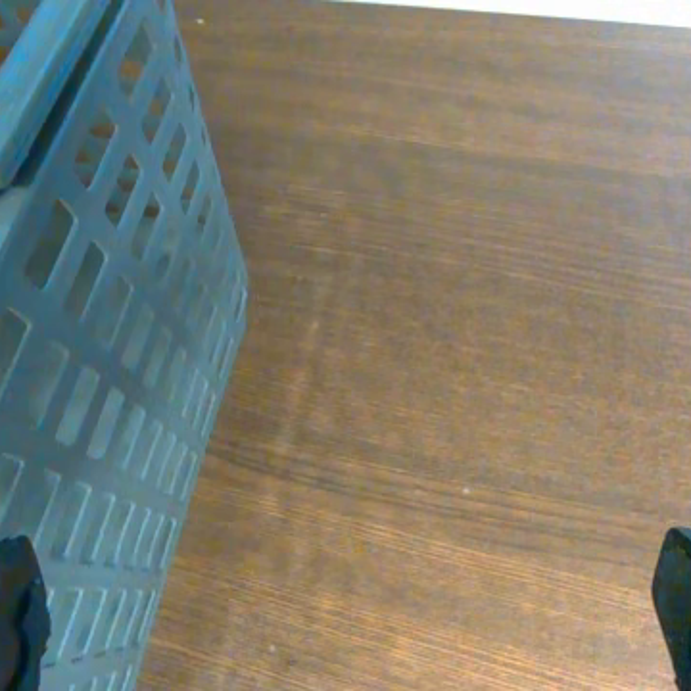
Along where the gripper points, the separation between its tips and the grey plastic basket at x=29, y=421 is eighty-nine millimetres.
The off-center distance of the grey plastic basket from the gripper centerline is ninety-nine millimetres to the left.
